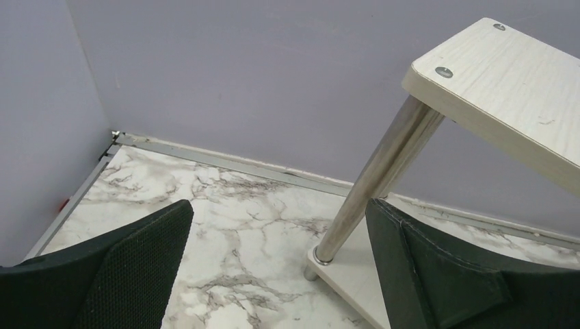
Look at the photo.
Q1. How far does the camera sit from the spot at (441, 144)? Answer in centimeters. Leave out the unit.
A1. 49.9

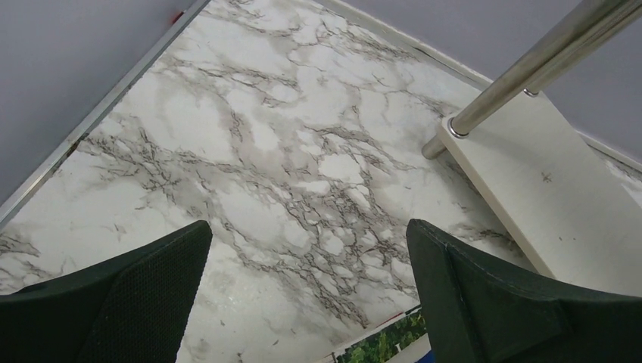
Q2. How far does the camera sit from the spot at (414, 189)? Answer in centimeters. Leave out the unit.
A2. 42.9

